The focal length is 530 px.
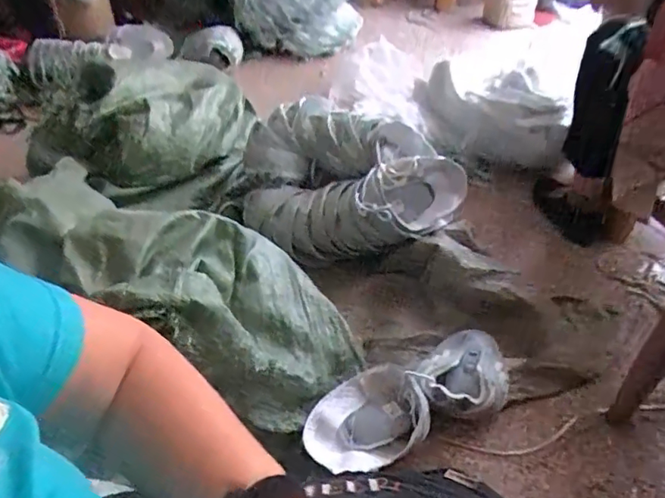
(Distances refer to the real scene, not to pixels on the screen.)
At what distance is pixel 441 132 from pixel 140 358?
1.313 meters

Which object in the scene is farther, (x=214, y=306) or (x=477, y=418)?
(x=477, y=418)

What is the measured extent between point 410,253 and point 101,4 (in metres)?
1.419

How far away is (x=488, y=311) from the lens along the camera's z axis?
1.035 m

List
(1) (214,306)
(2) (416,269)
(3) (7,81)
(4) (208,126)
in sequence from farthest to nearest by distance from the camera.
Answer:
(3) (7,81)
(4) (208,126)
(2) (416,269)
(1) (214,306)

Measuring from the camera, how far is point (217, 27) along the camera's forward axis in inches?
74.64

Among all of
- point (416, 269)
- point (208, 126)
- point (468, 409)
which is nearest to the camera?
point (468, 409)

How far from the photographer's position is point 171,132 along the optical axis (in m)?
1.168

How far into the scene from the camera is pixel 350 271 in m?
1.129

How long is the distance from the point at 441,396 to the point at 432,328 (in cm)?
19.3

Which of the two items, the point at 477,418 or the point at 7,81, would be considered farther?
the point at 7,81

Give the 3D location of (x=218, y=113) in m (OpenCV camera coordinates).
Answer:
(-0.287, -0.343, 1.326)

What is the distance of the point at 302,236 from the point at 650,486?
0.761 meters

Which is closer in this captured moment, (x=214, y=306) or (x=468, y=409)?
(x=214, y=306)

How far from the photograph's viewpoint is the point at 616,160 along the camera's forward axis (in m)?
1.123

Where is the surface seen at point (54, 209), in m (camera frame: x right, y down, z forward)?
(-0.426, -0.061, 0.804)

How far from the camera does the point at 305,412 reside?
2.762 feet

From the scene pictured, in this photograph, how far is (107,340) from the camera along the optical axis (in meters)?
0.346

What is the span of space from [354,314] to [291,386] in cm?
28.2

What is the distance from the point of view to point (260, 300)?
2.895 ft

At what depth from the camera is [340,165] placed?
112.2 cm

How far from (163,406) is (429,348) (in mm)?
737

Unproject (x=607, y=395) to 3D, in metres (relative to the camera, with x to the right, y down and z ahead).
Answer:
(0.481, 0.257, 0.922)
